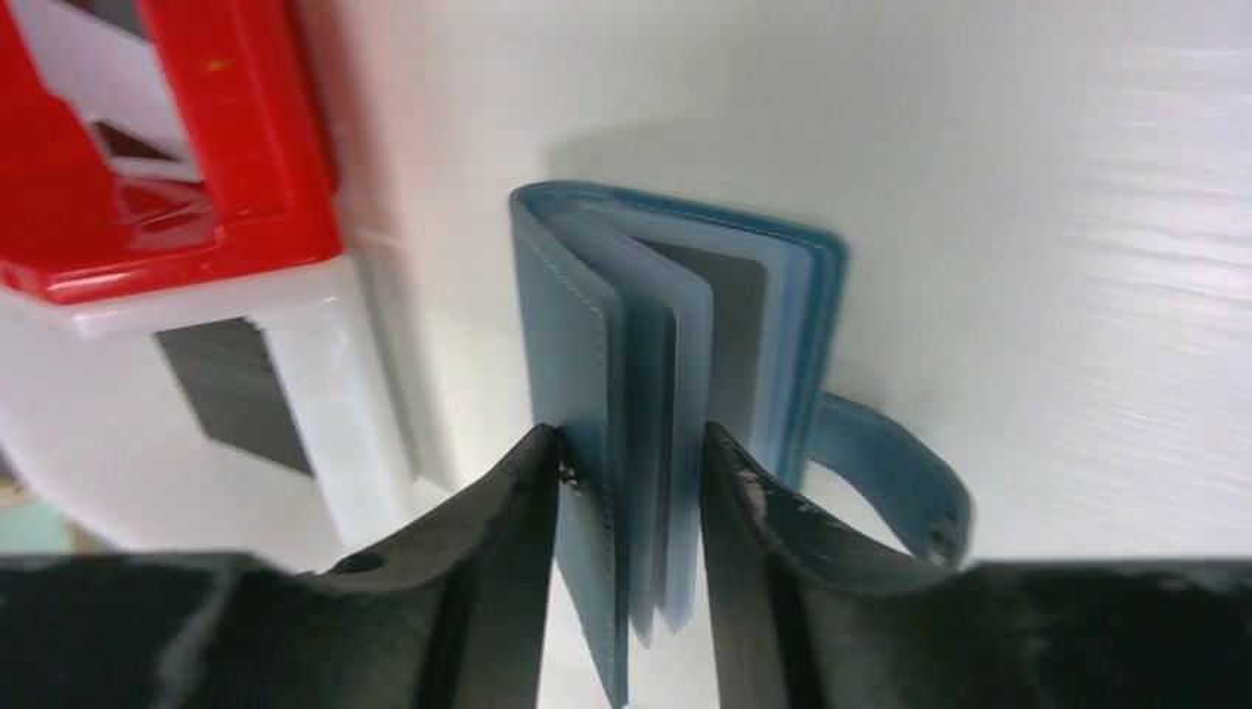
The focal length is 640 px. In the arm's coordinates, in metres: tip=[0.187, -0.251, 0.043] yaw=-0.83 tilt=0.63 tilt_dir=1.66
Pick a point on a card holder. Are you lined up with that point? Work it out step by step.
Card holder: pixel (679, 291)
Where the gripper would land if it went straight down: (627, 436)
Gap right in the picture ≈ 0.013 m
Gap up in the picture ≈ 0.041 m
Picture right, in the arm's axes = (cos(yaw), sin(yaw)) = (cos(-0.83), sin(-0.83)) = (0.675, -0.738)
Picture up, in the arm's axes = (-sin(yaw), cos(yaw)) = (0.738, 0.675)
Move = gap right · picture right + gap up · picture up = 0.013 · (0.675, -0.738) + 0.041 · (0.738, 0.675) = (0.039, 0.018) m
Target = tip + move = (0.187, -0.251) + (0.039, 0.018) = (0.226, -0.233) m
Length of the move = √(0.039² + 0.018²) = 0.043 m
Lined up (within 0.02 m)? 0.043 ≥ 0.02, so no
